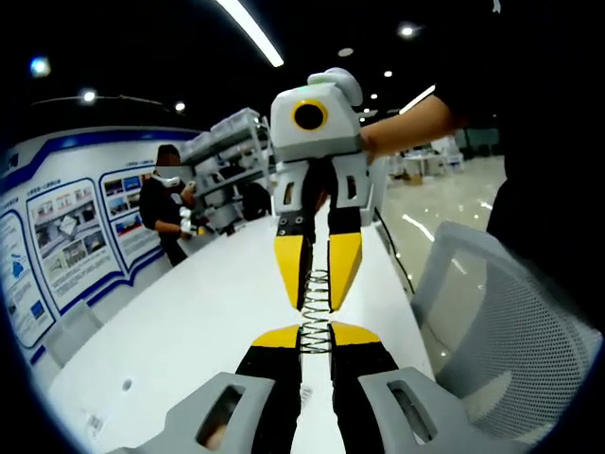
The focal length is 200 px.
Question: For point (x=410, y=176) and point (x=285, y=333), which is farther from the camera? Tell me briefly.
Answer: Point (x=410, y=176) is the more distant one.

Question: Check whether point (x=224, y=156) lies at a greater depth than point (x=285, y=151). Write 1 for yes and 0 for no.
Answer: 1

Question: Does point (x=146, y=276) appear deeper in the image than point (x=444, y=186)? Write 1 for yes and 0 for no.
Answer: 0

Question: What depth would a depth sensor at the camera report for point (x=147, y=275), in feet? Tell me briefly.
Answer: 5.6ft, roughly.

